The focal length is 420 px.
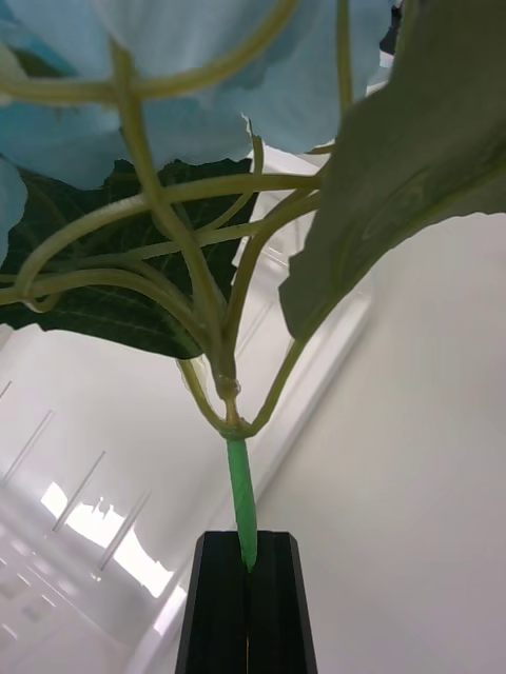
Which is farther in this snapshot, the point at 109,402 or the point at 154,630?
the point at 109,402

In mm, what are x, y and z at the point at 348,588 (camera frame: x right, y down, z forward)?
(73, 187, 304)

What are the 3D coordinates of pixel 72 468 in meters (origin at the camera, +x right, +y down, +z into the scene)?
(-0.146, 0.107, 0.337)

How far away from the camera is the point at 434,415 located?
0.321 meters

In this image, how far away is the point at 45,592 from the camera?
0.304 m

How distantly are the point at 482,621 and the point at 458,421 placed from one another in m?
0.140

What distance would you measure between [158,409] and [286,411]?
0.110 m

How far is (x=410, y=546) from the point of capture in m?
0.305

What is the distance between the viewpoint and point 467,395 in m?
0.321

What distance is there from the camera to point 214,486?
1.056 ft

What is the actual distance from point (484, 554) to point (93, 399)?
324 mm

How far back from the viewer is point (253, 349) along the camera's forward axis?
1.107 ft

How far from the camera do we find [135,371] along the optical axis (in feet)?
1.140

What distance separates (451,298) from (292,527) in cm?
22.3

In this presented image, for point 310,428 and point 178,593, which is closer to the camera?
point 178,593

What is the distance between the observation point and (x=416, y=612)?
296 mm

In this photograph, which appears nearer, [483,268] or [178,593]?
[178,593]
